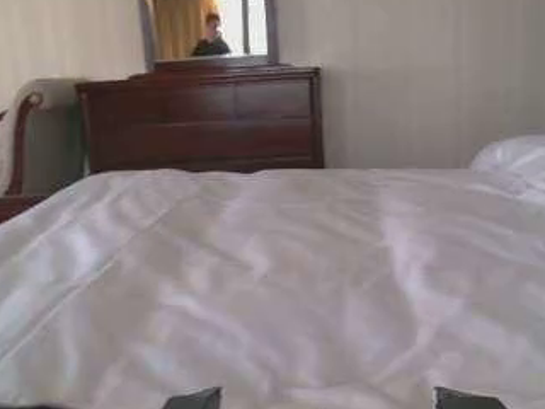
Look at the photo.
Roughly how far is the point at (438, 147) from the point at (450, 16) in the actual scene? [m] 0.68 m
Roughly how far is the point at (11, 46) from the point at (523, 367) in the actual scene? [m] 3.73 m
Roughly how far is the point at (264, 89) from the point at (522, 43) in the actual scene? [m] 1.40 m
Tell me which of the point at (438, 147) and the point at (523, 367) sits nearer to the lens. the point at (523, 367)
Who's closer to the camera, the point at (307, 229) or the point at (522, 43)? the point at (307, 229)
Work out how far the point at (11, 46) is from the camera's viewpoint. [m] 3.76 m
